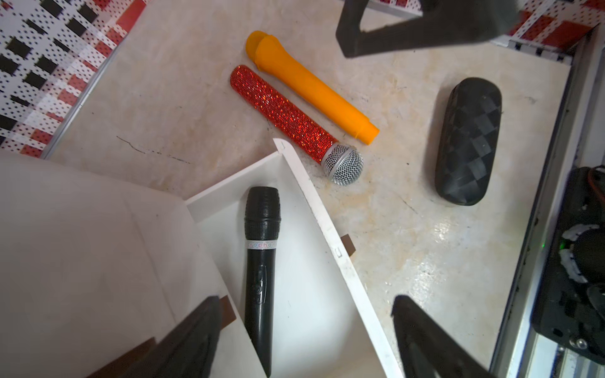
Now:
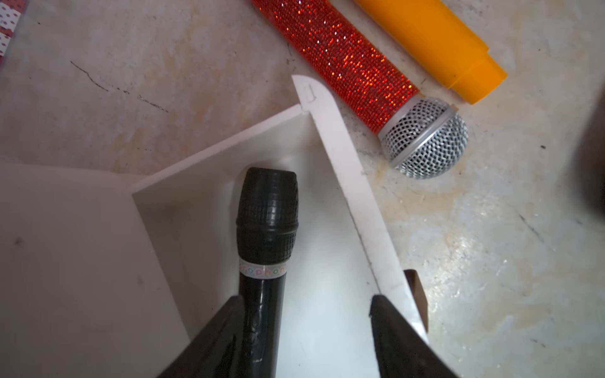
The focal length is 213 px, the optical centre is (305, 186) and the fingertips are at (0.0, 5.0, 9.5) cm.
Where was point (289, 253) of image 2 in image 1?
[277, 234]
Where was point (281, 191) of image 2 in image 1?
[270, 197]
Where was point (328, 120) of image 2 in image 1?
[293, 158]
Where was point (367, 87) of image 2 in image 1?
[312, 140]
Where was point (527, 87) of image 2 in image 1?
[395, 135]
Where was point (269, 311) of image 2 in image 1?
[267, 271]
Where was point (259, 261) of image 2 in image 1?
[260, 238]
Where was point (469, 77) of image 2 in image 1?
[362, 132]
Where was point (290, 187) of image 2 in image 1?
[275, 195]
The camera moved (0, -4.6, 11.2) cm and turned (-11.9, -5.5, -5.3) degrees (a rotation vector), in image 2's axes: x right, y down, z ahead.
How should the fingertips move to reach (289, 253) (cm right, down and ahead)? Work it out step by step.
Match in image 1: (277, 234)
Lens distortion: small
Without the rotation = (277, 234) rotated by (11.9, 5.5, 5.3) degrees = (296, 187)
Disparity in y = 187 - 253 = -66 px
Pixels from centre = 187 - 186 = 1 px
Depth = (focal length * move down - pixels from centre * move ahead) / disparity = (213 * (-4.6) - 1 * 11.2) / (-66) = (-979.8 - 11.2) / (-66) = -991 / (-66) = 15.0 cm
Right of the camera ~ -1.1 cm
Down from the camera ~ 4.4 cm
Offset = (right, down, depth) - fingertips = (-1.1, 4.4, 15.0) - (0.0, 5.0, 9.5) = (-1.1, -0.6, 5.5) cm
Would the fingertips close on that exact spot? no
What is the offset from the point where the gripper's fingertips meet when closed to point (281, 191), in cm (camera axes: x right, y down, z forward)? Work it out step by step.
Match in image 1: (270, 197)
Lens distortion: small
Without the rotation = (270, 197) rotated by (11.9, 5.5, 5.3) degrees = (292, 150)
Disparity in y = 150 - 191 = -41 px
Pixels from centre = 150 - 186 = -36 px
Depth = (focal length * move down - pixels from centre * move ahead) / disparity = (213 * (-4.6) - (-36) * 11.2) / (-41) = (-979.8 - (-403.2)) / (-41) = -576.6 / (-41) = 14.1 cm
Right of the camera = (x - centre x) * depth / focal length = (281 - 305) * 14.1 / 213 = -1.6 cm
Down from the camera = (y - centre y) * depth / focal length = (191 - 186) * 14.1 / 213 = 0.3 cm
Offset = (right, down, depth) - fingertips = (-1.6, 0.3, 14.1) - (0.0, 5.0, 9.5) = (-1.6, -4.7, 4.6) cm
Would the fingertips close on that exact spot? no
